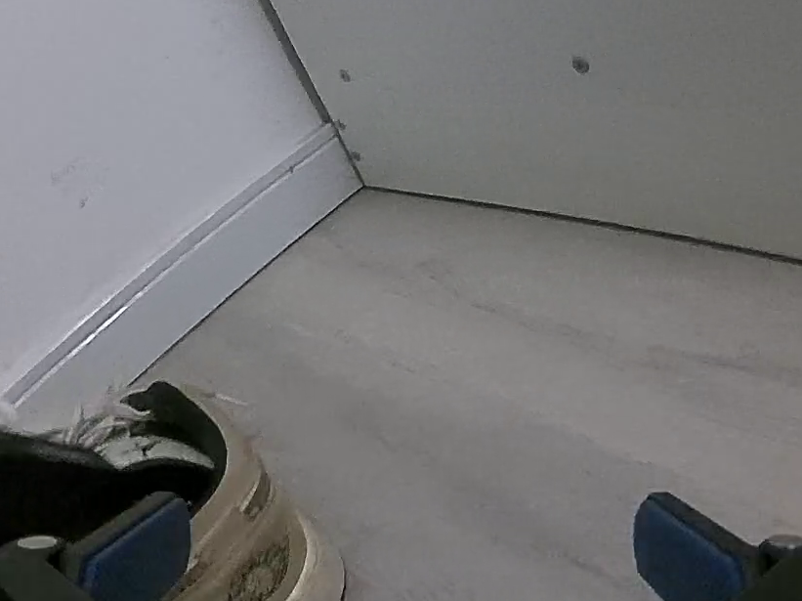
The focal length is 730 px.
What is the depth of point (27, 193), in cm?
46.8
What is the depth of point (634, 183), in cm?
39.8
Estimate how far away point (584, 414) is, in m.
0.329
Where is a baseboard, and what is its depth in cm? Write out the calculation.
Pixel: (171, 295)
Edges: (159, 256), (207, 313)
Span in the image = √((207 − 159)² + (313 − 256)²) = 75 px
True span ≈ 6.0 cm
Distance = focal length × true span ÷ span in the image = 730 × 6.0 ÷ 75 = 58.4 cm
